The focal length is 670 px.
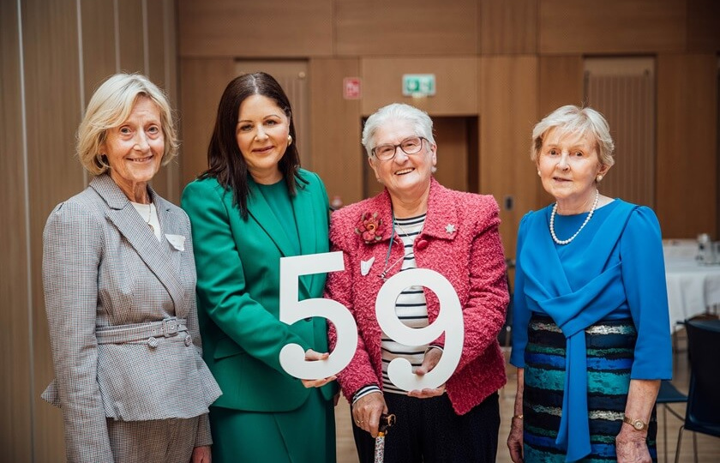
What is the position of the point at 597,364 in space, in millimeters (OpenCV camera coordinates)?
(660, 370, 1870)

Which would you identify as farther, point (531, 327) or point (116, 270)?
point (531, 327)

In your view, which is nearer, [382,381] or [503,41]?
[382,381]

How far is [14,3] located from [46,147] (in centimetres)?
70

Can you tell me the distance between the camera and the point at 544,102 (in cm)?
764

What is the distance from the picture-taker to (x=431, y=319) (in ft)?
6.43

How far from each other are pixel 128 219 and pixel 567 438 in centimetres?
134

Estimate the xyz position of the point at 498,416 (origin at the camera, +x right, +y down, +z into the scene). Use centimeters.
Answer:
(43, 58, 211)

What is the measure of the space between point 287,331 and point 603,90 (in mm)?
6721

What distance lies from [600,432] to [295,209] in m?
1.10

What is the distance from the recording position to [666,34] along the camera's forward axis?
759 cm

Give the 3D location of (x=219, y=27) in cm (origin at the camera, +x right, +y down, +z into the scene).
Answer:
(-156, -227, 748)

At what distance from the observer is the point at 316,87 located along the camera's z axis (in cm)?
753

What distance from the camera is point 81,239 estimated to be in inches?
65.5

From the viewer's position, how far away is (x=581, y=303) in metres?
1.85

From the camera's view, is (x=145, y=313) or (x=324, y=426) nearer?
(x=145, y=313)

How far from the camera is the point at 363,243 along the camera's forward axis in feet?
6.82

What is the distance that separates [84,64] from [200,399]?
2955 mm

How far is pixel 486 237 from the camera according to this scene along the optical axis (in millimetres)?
2055

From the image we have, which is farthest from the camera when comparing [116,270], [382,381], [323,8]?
[323,8]

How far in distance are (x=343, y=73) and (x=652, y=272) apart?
6.09 m

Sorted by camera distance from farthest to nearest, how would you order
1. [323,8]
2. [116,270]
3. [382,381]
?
[323,8] > [382,381] > [116,270]

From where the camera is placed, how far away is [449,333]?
5.93 ft
